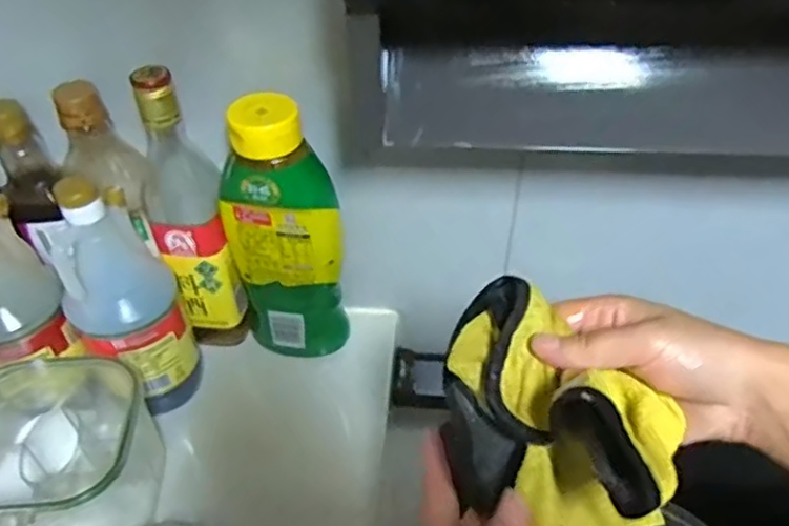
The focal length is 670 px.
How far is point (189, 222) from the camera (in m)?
0.537
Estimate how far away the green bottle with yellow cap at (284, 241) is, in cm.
56.4
